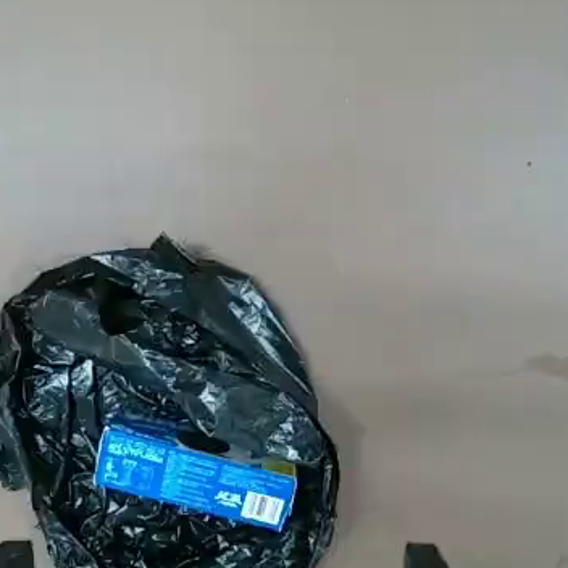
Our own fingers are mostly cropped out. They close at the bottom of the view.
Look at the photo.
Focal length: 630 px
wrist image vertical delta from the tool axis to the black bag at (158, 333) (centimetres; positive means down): -1.9
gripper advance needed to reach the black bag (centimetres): 35.5
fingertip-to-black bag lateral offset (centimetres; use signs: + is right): -7.6
